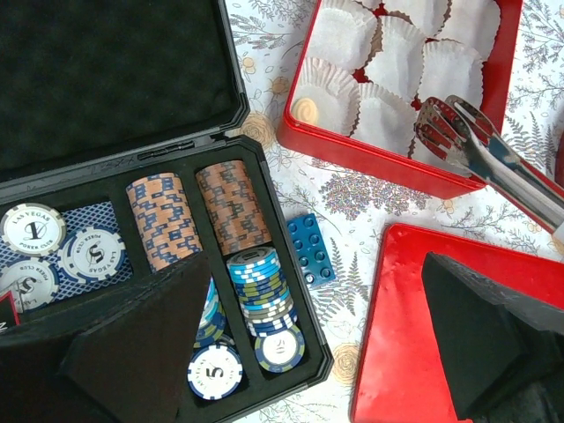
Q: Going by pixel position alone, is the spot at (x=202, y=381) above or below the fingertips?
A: below
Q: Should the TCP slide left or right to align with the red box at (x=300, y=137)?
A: left
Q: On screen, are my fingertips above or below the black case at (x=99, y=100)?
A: below
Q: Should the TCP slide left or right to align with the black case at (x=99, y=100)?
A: left
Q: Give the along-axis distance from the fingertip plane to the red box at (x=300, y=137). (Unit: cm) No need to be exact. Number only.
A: 18
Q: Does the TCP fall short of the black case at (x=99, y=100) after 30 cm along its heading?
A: no
